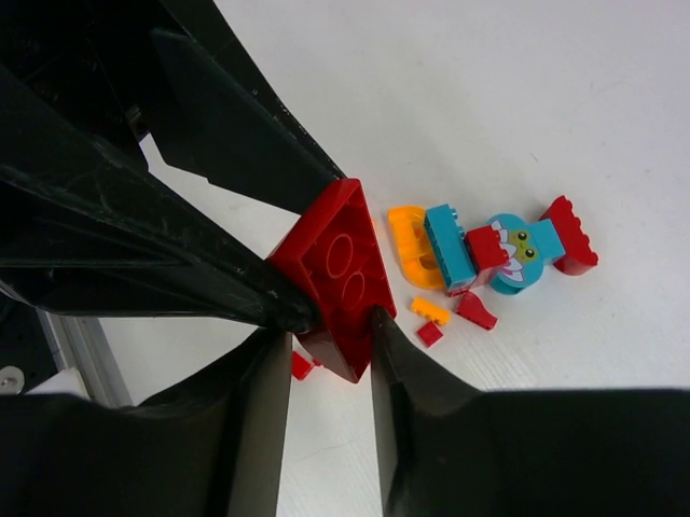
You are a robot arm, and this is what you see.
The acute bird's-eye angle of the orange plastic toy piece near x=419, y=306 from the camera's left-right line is 27 deg.
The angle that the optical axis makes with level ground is 72 deg.
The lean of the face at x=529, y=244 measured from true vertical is 88 deg.
